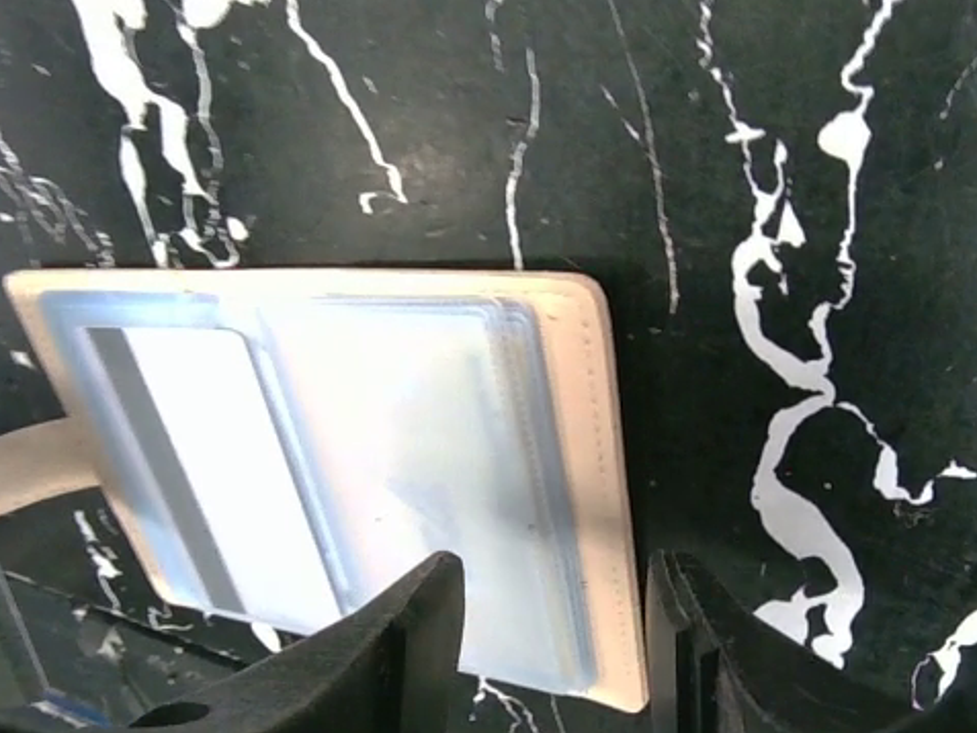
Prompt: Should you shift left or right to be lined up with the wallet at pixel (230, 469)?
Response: I'd say left.

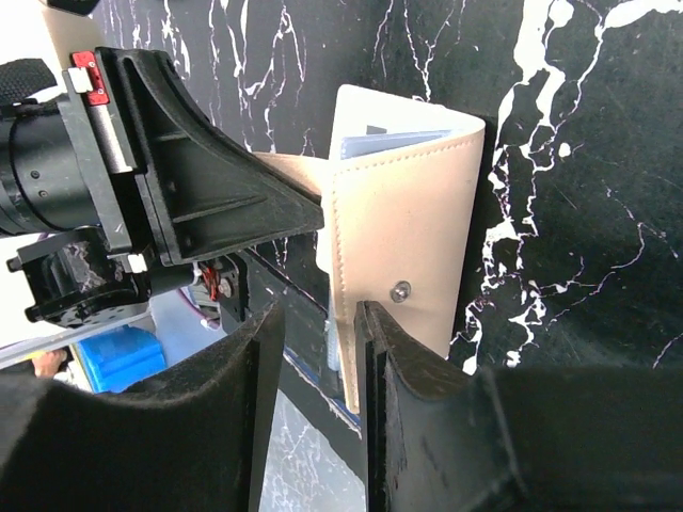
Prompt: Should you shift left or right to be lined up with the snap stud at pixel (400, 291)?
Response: I'd say right.

